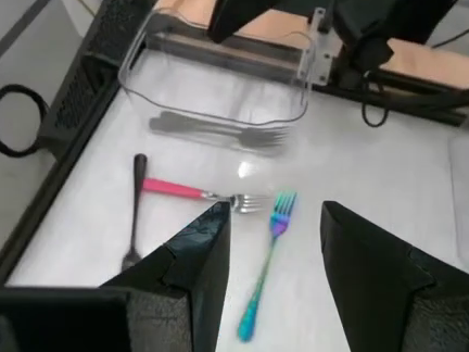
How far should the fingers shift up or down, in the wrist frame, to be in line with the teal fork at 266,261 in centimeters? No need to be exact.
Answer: down 22
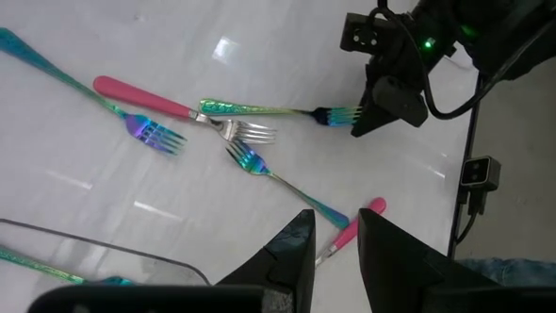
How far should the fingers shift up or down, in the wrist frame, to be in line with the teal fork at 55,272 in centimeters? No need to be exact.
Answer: down 12
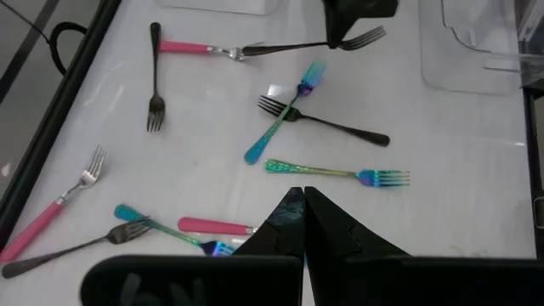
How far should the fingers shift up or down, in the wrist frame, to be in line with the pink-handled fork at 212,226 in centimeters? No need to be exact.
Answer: down 17
